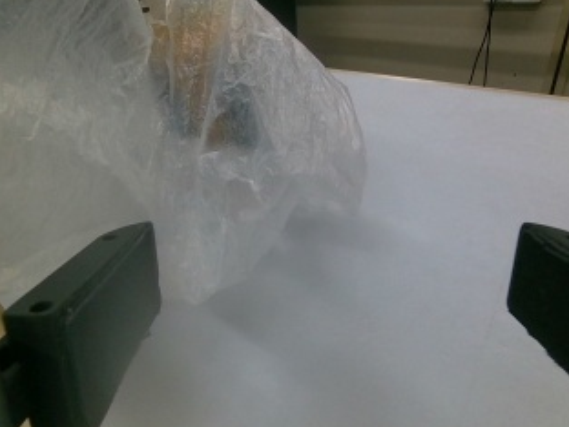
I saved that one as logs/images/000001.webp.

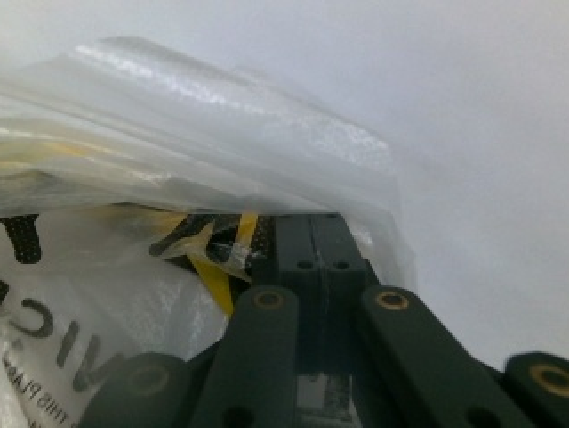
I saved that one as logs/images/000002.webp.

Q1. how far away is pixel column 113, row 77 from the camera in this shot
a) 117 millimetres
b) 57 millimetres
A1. a

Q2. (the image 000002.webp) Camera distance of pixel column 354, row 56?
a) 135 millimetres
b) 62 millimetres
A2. a

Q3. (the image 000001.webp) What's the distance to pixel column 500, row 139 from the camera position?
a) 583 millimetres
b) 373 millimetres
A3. b

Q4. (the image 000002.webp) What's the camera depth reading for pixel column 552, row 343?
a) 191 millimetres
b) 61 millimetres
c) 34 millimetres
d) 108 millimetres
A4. d

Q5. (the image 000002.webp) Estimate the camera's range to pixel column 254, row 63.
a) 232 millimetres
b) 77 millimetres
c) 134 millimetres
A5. c

